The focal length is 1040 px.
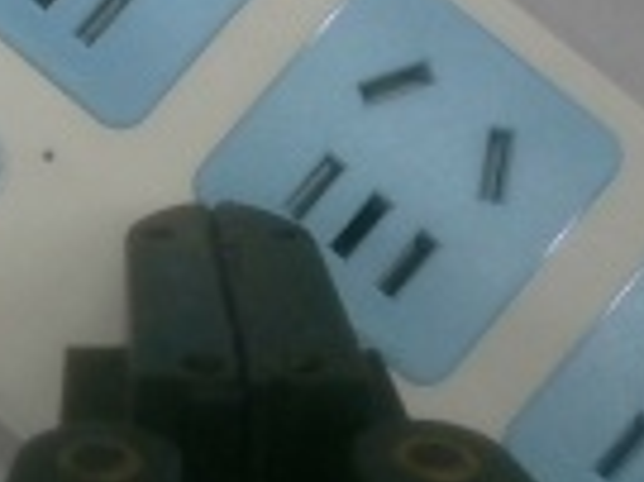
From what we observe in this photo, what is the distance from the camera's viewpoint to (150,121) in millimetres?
110

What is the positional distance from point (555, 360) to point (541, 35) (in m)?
0.035

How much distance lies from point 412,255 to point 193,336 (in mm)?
40

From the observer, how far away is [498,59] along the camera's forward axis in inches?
4.57

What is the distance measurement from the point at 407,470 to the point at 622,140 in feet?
0.193

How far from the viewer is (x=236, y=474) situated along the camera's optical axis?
0.250 ft

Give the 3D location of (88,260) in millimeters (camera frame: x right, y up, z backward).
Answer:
(-25, -2, -108)

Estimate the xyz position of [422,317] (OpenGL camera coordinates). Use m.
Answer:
(0.010, -0.008, -0.113)

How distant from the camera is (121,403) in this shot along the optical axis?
80 millimetres

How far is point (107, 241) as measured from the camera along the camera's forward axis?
4.27 inches

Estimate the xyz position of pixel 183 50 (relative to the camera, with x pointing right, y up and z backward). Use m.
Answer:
(-0.015, 0.021, -0.111)

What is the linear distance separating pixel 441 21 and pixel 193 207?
0.033 meters

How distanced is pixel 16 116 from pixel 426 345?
1.96 inches

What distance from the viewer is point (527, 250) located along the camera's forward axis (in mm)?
115

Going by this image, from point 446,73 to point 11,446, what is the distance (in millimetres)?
73

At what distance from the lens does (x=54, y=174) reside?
0.354 ft

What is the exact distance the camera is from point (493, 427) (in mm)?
114

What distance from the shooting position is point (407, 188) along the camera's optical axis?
0.373 ft
